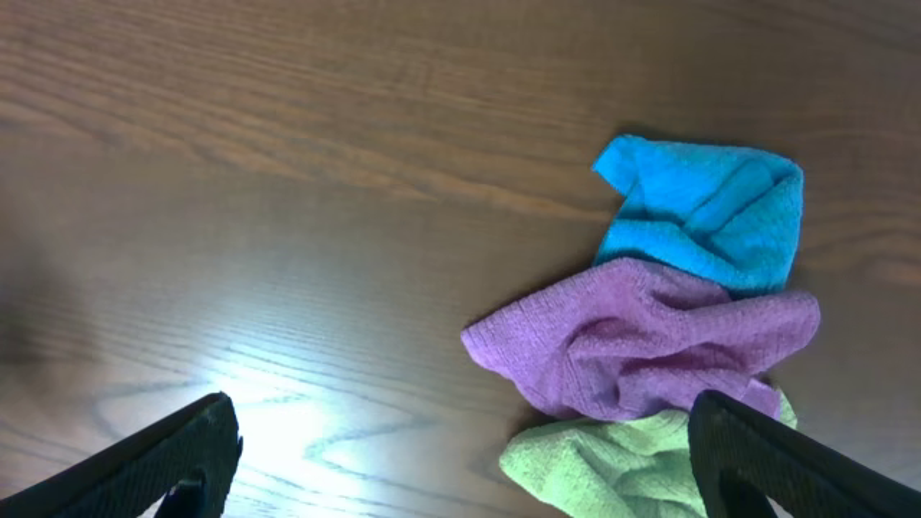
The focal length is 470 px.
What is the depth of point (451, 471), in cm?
39.6
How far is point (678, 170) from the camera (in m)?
0.362
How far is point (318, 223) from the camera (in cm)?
38.7
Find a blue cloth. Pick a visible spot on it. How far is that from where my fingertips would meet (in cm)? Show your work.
Where the fingertips would meet: pixel (455, 428), depth ~ 9.5 cm
Blue cloth: pixel (714, 209), depth ~ 36.8 cm
Forward = object depth - fingertip depth = 36.8 - 9.5 = 27.3 cm
Right of the fingertips ~ 20.5 cm
Down from the fingertips ~ -7.3 cm
Total distance = sqrt(forward**2 + right**2 + down**2) = sqrt(27.3**2 + 20.5**2 + (-7.3)**2) = 34.9 cm
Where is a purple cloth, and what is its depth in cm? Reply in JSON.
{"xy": [649, 338], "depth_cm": 33.7}
